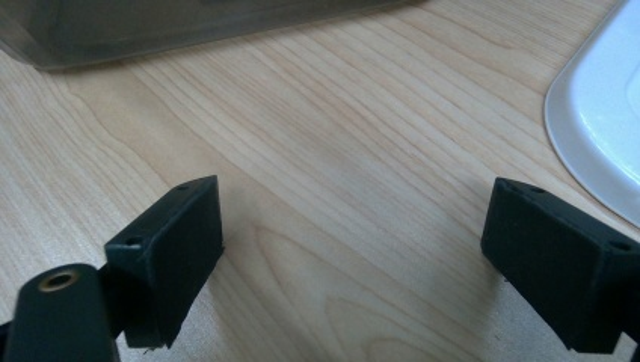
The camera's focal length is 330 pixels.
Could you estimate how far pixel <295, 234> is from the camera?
In camera coordinates, pixel <295, 234> has a depth of 0.103 metres.
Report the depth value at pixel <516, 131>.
The image puts pixel <516, 131> at a depth of 0.120 metres.
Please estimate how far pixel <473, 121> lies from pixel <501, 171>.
The straight-line distance between pixel <473, 121> and pixel <501, 171> is 0.022 metres.
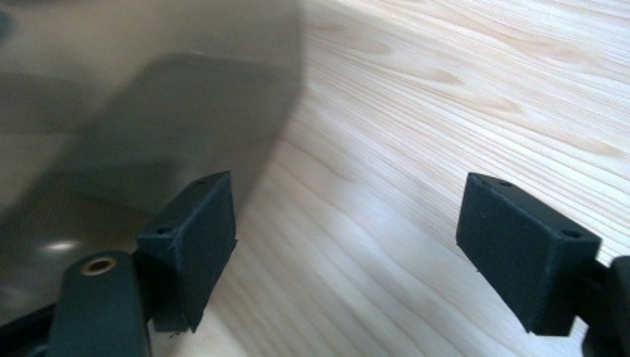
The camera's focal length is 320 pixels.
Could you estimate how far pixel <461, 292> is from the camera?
In camera coordinates, pixel <461, 292> has a depth of 0.126 metres.
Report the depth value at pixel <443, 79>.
The image puts pixel <443, 79> at a depth of 0.193 metres.
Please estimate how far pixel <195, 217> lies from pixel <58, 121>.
The straight-line distance between pixel <195, 217> and pixel <58, 121> is 0.193 metres.
